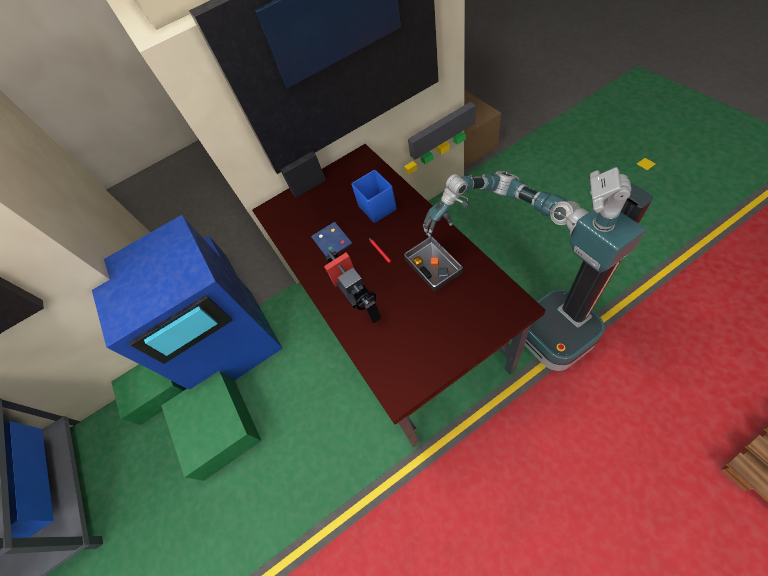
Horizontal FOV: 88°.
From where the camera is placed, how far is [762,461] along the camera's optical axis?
198.9 centimetres

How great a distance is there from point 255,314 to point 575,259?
7.542 feet

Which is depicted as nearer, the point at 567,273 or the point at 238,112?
the point at 238,112

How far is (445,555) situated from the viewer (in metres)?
2.114

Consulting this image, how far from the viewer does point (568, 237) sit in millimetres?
2990

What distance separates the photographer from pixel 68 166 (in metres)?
2.750

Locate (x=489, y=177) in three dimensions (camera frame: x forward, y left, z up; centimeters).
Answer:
(183.2, -48.5, 50.8)

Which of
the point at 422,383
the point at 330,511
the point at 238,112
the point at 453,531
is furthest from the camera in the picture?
the point at 330,511

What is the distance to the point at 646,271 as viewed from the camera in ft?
9.009

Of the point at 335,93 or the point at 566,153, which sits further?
the point at 566,153

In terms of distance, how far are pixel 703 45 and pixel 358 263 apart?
14.024 ft

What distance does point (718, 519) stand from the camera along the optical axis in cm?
200.1

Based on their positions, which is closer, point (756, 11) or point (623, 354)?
point (623, 354)

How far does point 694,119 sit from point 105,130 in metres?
5.388

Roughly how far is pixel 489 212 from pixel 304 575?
2749mm

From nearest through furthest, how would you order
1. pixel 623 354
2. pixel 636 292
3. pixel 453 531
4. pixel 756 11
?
pixel 453 531 < pixel 623 354 < pixel 636 292 < pixel 756 11

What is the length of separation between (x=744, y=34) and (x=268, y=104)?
15.385ft

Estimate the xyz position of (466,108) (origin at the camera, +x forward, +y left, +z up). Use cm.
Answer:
(280.4, -58.1, 126.4)

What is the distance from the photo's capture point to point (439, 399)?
2537mm

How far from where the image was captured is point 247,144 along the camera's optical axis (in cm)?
216.6

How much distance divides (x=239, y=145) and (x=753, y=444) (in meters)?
3.071

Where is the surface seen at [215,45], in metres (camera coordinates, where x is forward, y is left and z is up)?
(1.714, 0.725, 1.044)

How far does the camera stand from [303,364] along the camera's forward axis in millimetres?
2821
